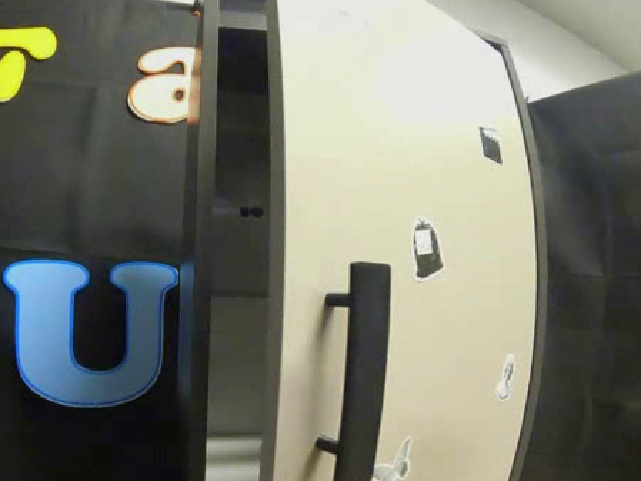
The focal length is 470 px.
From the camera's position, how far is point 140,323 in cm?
73.2

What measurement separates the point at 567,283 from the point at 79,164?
113.9 cm

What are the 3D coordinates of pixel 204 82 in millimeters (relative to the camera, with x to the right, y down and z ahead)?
(-99, -172, 399)

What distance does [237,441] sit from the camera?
0.59 m

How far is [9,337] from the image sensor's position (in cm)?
63.6

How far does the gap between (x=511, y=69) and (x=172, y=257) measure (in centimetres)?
65.0

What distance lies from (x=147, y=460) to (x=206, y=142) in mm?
666

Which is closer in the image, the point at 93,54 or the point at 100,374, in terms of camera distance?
the point at 100,374

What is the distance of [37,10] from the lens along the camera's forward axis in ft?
2.54

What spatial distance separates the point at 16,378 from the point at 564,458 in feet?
4.35

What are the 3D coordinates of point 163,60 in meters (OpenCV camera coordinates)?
(-0.310, -0.457, 0.885)

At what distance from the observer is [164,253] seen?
0.78 meters

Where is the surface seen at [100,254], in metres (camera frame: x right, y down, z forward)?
(-0.382, 0.022, 0.732)

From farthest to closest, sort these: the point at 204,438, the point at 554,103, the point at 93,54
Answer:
1. the point at 554,103
2. the point at 93,54
3. the point at 204,438

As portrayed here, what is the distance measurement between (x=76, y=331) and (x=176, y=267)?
0.731ft

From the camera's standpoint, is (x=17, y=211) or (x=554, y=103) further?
(x=554, y=103)

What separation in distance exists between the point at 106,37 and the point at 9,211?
0.50m

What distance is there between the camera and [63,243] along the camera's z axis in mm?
708

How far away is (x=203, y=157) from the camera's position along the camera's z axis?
1.256 feet

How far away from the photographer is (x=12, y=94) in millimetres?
713

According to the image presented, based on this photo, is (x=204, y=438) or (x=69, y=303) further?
(x=69, y=303)

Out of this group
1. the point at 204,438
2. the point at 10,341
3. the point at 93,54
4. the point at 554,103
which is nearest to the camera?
the point at 204,438

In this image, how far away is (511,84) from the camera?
0.50 meters
